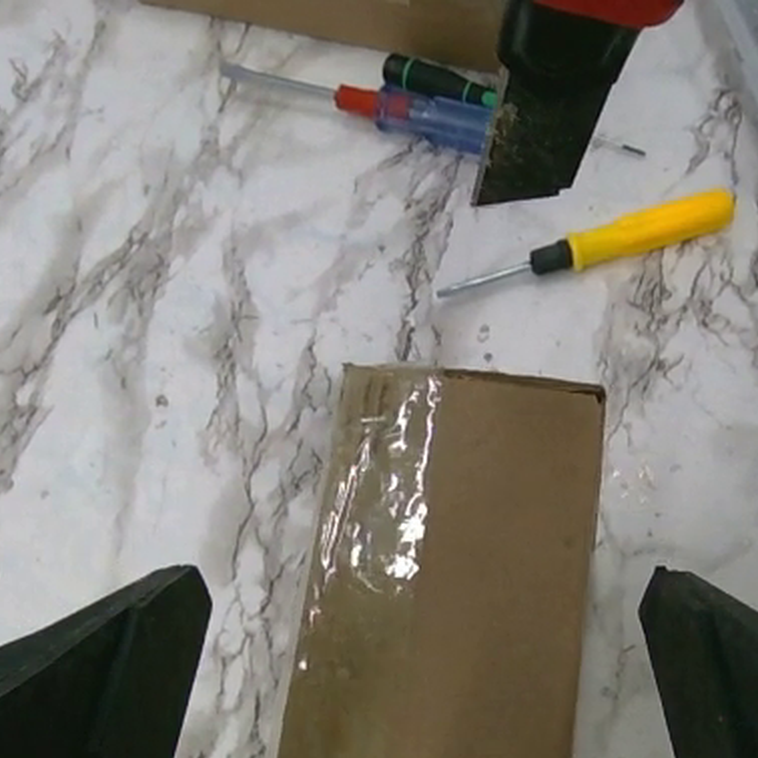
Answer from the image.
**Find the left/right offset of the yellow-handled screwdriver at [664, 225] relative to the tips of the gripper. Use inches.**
Roughly 4.1 in to the right for the yellow-handled screwdriver at [664, 225].

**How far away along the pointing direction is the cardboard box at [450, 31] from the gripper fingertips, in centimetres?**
36.4 cm forward.

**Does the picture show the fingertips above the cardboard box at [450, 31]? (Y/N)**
N.

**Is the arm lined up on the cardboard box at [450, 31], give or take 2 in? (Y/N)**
Y

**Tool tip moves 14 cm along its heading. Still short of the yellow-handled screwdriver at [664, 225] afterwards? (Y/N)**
Y

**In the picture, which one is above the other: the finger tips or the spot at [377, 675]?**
In the picture, the finger tips are above the spot at [377, 675].

